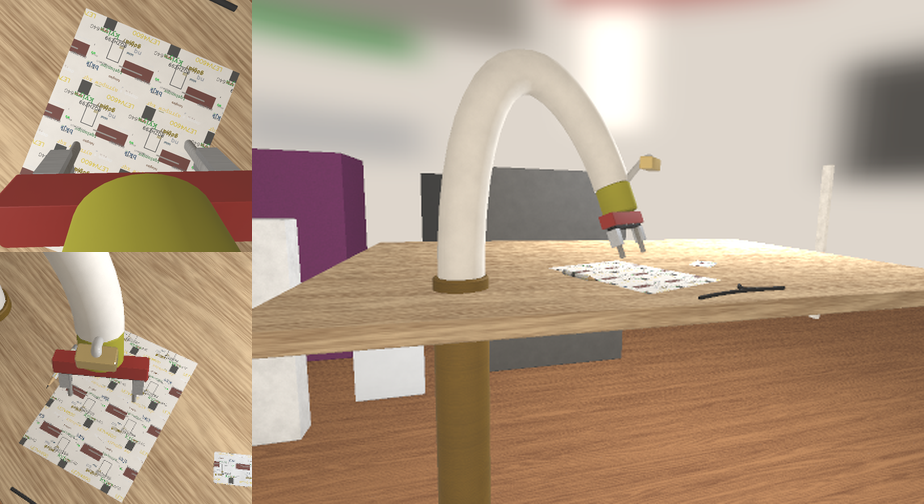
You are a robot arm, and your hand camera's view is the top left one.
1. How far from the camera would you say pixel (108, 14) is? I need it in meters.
It's roughly 0.206 meters from the lens.
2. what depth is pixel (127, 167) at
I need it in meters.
Close to 0.209 meters.
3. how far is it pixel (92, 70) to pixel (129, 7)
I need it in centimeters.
Looks like 9.2 centimeters.
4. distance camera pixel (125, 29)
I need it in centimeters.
Approximately 20.6 centimeters.
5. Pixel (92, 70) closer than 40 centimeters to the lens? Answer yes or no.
Yes
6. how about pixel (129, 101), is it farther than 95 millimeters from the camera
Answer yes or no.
Yes
